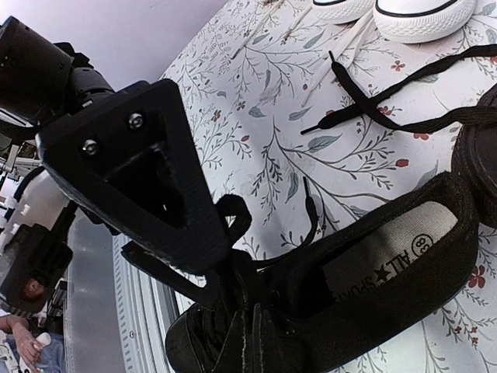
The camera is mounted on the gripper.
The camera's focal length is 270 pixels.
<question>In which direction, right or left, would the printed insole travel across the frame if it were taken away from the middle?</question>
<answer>right</answer>
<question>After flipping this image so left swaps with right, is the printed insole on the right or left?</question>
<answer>left</answer>
